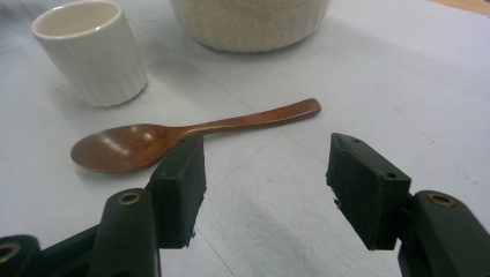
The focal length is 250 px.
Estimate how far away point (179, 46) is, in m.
0.280
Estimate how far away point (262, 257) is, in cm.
13.8
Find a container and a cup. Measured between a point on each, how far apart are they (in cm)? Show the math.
Container: pixel (249, 22), depth: about 21.6 cm
Cup: pixel (93, 52), depth: about 17.8 cm
Difference in the image plane: about 11.9 cm
Depth difference = 21.6 - 17.8 = 3.8 cm
Total distance = sqrt(difference in the image plane^2 + depth difference^2) = sqrt(11.9^2 + 3.8^2) = 12.5 cm
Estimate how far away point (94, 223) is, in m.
0.156
